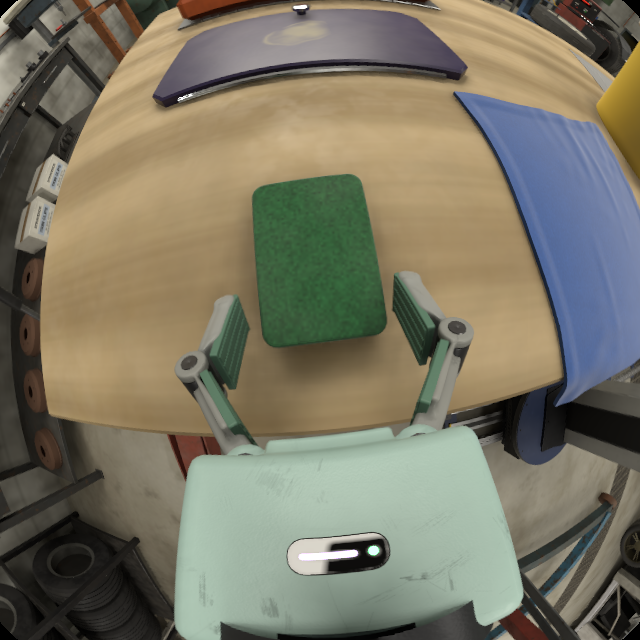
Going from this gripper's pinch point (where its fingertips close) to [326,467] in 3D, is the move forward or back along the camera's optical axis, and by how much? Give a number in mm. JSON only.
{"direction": "back", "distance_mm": 86}

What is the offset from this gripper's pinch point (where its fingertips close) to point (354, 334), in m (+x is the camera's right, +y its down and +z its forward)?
(0.018, 0.014, -0.005)

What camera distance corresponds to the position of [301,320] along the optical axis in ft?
0.436

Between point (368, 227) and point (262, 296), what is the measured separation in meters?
0.067

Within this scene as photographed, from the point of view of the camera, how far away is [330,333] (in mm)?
132

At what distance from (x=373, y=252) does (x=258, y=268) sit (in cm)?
6.1

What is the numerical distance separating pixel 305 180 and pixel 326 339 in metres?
0.091

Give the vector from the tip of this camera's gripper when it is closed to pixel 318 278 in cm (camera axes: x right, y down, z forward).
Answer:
(0.0, -1.5, -0.2)

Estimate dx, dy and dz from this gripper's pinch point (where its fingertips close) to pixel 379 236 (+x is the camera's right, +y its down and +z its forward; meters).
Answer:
(0.040, -0.049, 0.031)

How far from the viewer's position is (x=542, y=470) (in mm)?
963

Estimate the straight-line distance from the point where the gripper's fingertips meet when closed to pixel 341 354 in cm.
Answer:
4.1

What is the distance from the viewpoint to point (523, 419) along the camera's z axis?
2.533 feet

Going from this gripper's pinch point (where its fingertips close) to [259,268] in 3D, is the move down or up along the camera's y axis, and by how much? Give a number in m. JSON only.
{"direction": "up", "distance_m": 0.021}

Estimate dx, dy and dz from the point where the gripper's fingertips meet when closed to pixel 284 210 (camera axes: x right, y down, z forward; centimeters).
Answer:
(-1.9, -5.4, 0.1)

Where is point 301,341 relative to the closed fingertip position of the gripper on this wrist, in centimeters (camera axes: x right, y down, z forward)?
(-0.9, 1.7, -0.4)

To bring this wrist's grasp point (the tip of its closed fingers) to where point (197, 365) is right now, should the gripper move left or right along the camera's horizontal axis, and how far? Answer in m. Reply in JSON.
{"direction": "left", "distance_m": 0.047}

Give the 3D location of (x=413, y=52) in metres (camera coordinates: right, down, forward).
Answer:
(0.100, -0.287, 0.167)

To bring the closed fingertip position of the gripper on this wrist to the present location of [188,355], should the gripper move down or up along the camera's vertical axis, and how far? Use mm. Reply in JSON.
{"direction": "down", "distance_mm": 21}

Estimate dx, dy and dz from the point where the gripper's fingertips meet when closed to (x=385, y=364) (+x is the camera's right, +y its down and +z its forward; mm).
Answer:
(42, 34, 25)

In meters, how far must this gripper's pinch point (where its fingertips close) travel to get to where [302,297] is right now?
0.010
